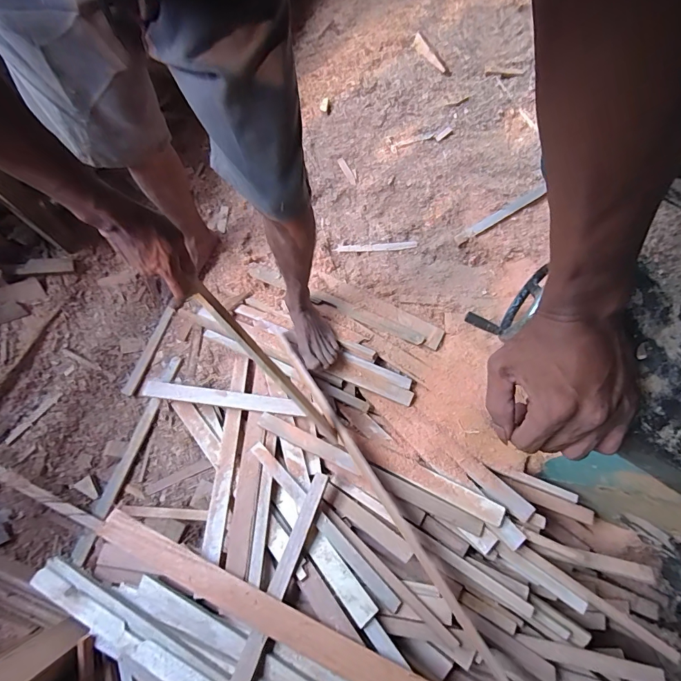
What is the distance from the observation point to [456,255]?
1092mm

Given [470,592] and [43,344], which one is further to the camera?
[43,344]

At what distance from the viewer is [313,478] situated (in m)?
0.79

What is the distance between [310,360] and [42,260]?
757mm

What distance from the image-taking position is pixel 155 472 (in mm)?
959

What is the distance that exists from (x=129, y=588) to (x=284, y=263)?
0.69 m

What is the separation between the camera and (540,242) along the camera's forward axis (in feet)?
3.53

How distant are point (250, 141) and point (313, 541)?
2.236 feet

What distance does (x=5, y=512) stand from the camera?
0.95m

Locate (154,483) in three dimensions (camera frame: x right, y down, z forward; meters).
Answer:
(-0.443, 0.342, 0.953)

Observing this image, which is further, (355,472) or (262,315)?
(262,315)

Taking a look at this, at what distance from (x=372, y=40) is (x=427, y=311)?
964 millimetres

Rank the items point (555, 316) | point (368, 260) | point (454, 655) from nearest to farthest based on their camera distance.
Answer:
1. point (555, 316)
2. point (454, 655)
3. point (368, 260)

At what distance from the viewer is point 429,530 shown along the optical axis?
74.9 cm

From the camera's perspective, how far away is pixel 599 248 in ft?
0.69

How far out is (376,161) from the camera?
1.18 m

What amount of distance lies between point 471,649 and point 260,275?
0.92 meters

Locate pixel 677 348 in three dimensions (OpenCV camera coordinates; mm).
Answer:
(266, 6, 291)

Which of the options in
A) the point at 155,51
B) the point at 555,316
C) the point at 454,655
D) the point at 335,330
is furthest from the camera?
the point at 335,330

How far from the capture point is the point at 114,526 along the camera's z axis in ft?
2.53

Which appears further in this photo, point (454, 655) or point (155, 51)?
point (454, 655)

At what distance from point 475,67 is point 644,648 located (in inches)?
63.57

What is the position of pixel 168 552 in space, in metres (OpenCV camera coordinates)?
(-0.315, 0.393, 0.731)
